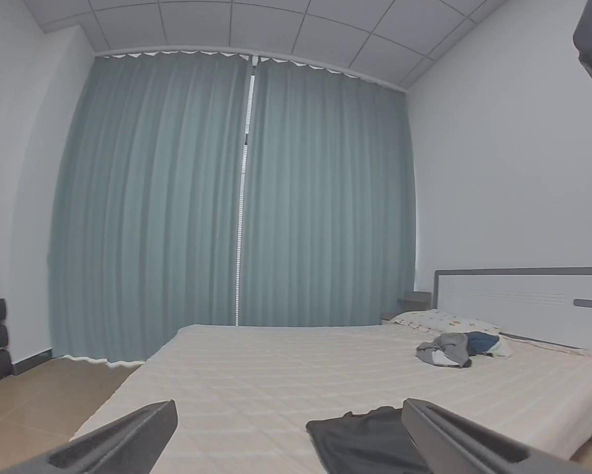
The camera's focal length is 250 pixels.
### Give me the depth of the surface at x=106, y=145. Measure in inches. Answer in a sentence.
The surface at x=106, y=145 appears at a camera distance of 70.5in.

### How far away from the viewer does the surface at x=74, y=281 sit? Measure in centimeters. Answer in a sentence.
The range from the camera to the surface at x=74, y=281 is 155.7cm.

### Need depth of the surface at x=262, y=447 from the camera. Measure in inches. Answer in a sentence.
From where the picture was taken, the surface at x=262, y=447 is about 13.9in away.

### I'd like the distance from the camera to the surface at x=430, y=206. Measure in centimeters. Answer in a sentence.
In this image, the depth of the surface at x=430, y=206 is roughly 223.9cm.

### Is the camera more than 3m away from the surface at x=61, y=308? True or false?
False

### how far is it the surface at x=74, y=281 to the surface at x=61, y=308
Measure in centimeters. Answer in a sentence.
As the crow flies, the surface at x=74, y=281 to the surface at x=61, y=308 is 26.7cm.

